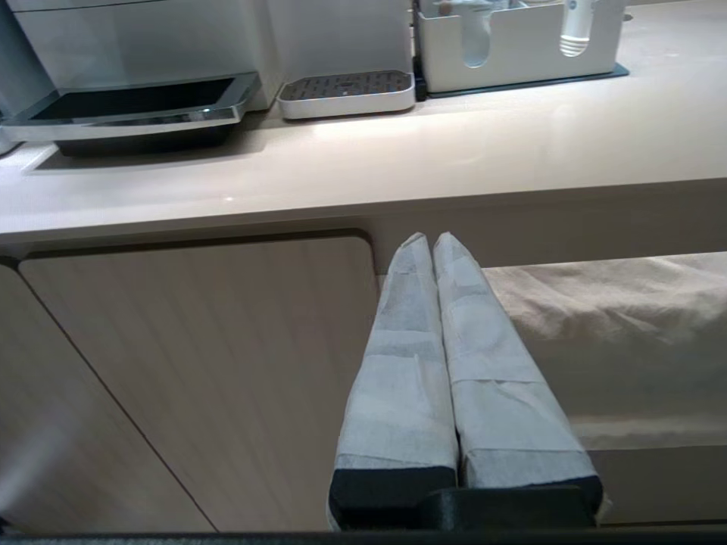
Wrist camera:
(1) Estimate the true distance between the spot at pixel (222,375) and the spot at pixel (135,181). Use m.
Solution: 0.280m
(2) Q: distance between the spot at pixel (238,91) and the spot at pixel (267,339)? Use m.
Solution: 0.324m
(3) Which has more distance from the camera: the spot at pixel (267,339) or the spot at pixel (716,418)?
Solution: the spot at pixel (716,418)
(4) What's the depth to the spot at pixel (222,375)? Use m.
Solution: 0.698m
